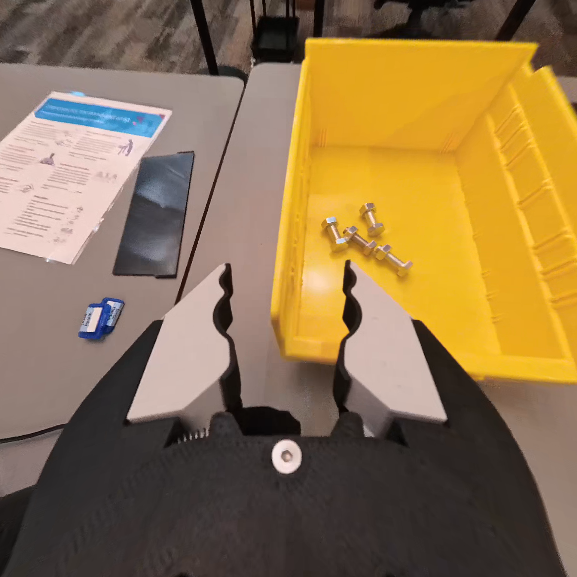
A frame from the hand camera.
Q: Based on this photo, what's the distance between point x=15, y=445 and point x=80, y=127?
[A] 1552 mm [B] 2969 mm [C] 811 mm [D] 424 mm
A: [D]
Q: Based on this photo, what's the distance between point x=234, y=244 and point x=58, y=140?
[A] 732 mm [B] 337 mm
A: [B]
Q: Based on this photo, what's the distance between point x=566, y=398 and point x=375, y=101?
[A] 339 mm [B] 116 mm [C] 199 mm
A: [A]
